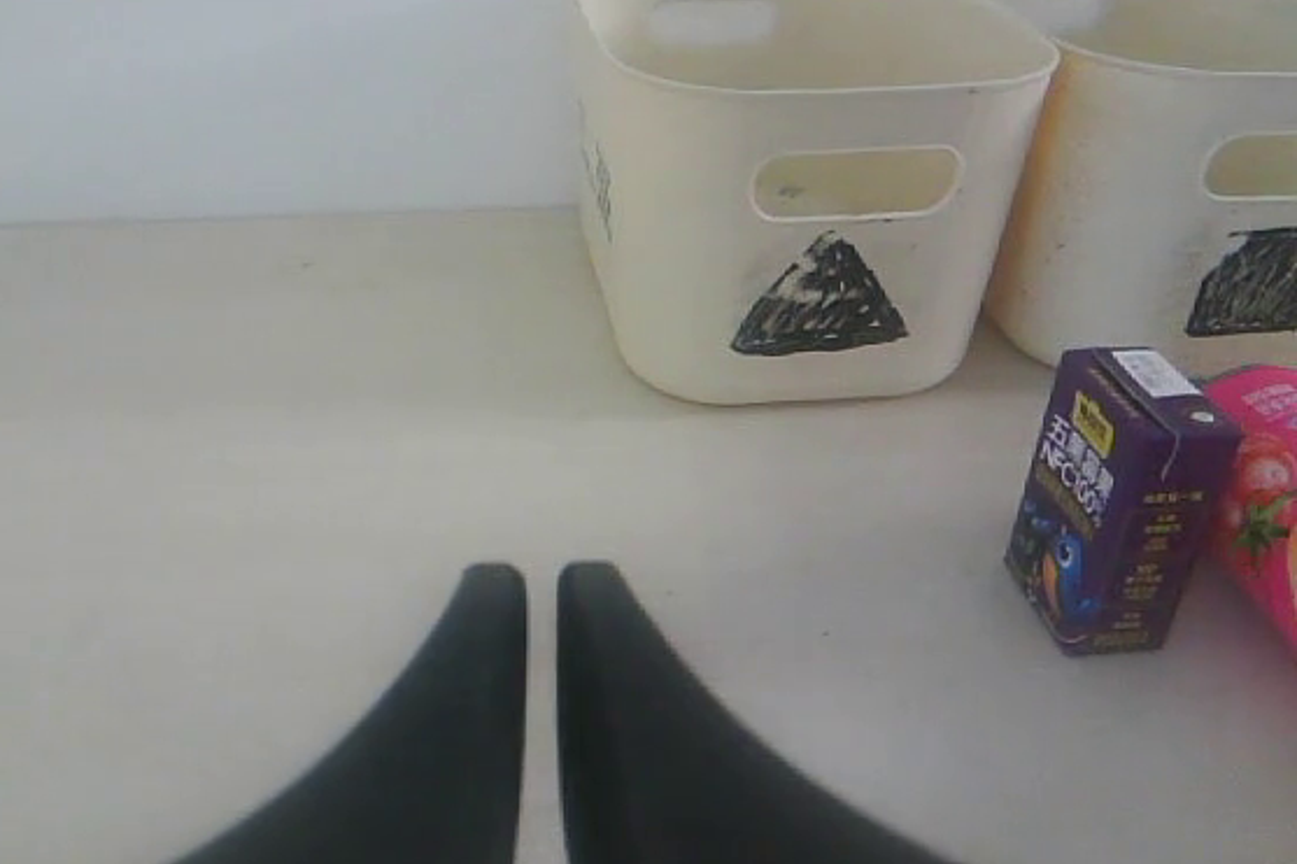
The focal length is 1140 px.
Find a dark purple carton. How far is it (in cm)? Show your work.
Location: (1135, 452)
Endpoints: (1077, 653), (1161, 360)
Size in pixels = √((1161 - 1077)² + (653 - 360)²) = 305 px
Real size ≈ 9.7 cm
Depth = focal length × real size / size in pixels = 1140 × 9.7 / 305 = 36.3 cm
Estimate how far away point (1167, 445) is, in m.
0.331
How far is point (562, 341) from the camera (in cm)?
55.7
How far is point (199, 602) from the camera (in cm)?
40.3
